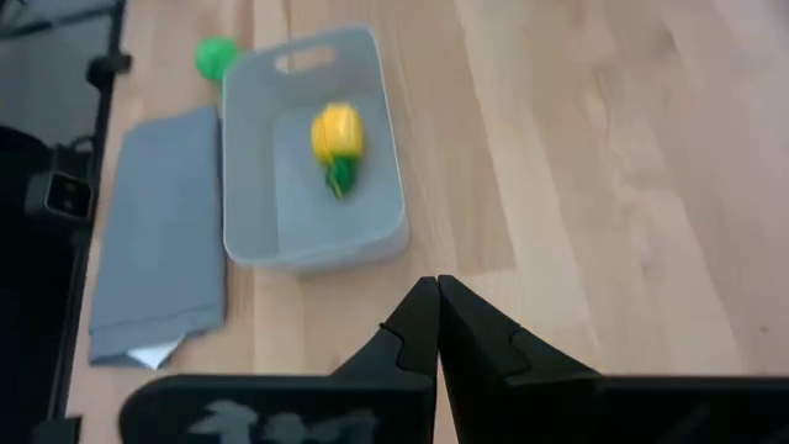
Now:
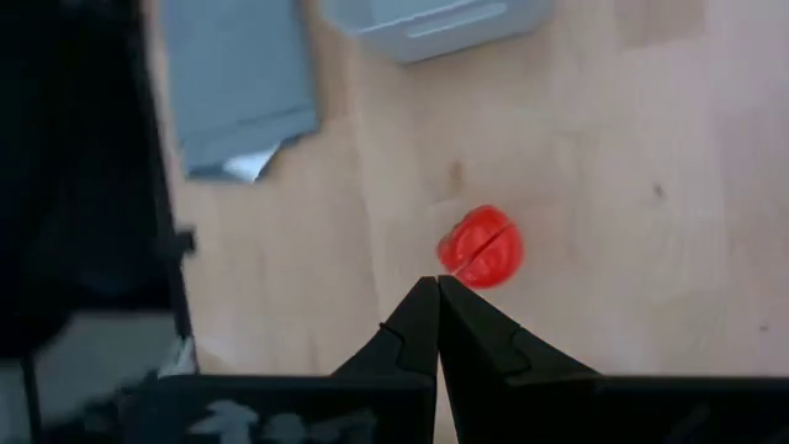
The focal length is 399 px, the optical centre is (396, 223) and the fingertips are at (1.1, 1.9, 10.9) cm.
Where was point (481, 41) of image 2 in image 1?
[360, 264]
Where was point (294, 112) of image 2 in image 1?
[201, 310]
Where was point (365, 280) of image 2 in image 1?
out of view
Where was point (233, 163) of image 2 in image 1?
[138, 351]
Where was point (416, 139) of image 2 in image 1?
[306, 335]
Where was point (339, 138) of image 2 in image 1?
[241, 335]
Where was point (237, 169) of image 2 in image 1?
[141, 356]
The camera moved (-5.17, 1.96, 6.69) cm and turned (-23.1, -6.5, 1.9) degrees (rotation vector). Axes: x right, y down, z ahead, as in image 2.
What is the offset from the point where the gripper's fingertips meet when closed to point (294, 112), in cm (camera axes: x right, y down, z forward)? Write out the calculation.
In image 1: (201, 310)
Lens distortion: small
With the camera's turn undone = (201, 310) rotated by (23.1, 6.5, -1.9) degrees = (256, 152)
Parallax in y = 152 - 112 = 40 px
Pixels from centre = 152 - 223 = -71 px
Depth = (focal length * move down - pixels from centre * move ahead) / parallax = (399 * 1.96 - (-71) * 6.69) / 40 = (782.04 - (-474.99)) / 40 = 1257.03 / 40 = 31.4 cm
Right of the camera = (x - centre x) * depth / focal length = (294 - 396) * 31.4 / 399 = -8.0 cm
Down from the camera = (y - centre y) * depth / focal length = (112 - 223) * 31.4 / 399 = -8.7 cm
Offset = (right, down, depth) - fingertips = (-8.0, -8.7, 31.4) - (1.1, 1.9, 10.9) = (-9.1, -10.6, 20.5) cm
Is that point where the fingertips would close? no
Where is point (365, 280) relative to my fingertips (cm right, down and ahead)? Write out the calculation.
In image 1: out of view, so can't triangulate
Estimated depth: about 31.5 cm
Right of the camera = (x - centre x) * depth / focal length = (365 - 396) * 31.5 / 399 = -2.4 cm
Down from the camera = (y - centre y) * depth / focal length = (280 - 223) * 31.5 / 399 = 4.5 cm
Offset = (right, down, depth) - fingertips = (-2.4, 4.5, 31.5) - (1.1, 1.9, 10.9) = (-3.5, 2.6, 20.6) cm
Is that point where the fingertips would close? no
